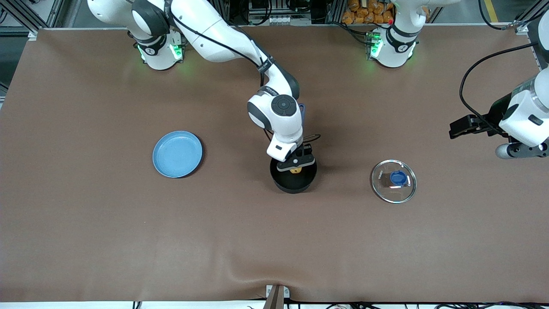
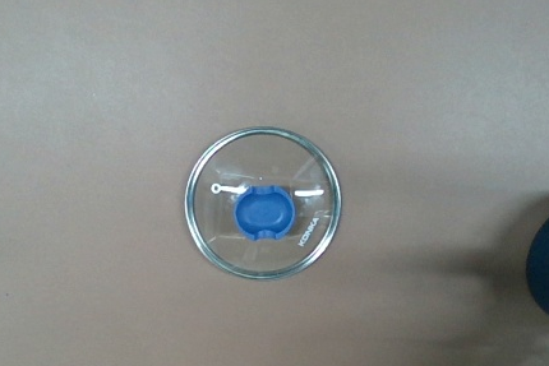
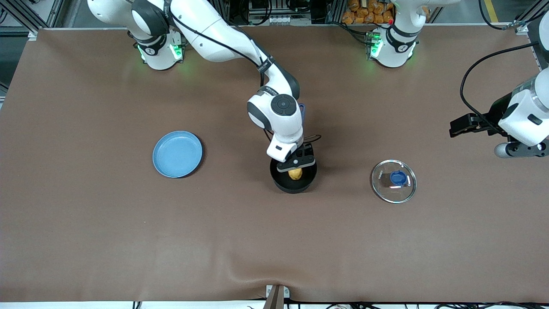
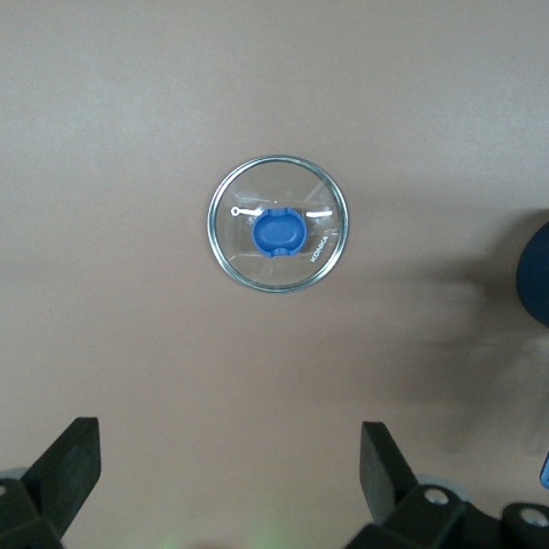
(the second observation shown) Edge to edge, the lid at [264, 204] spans seventeen centimetres.
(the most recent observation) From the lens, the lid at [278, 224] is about fifty centimetres away.
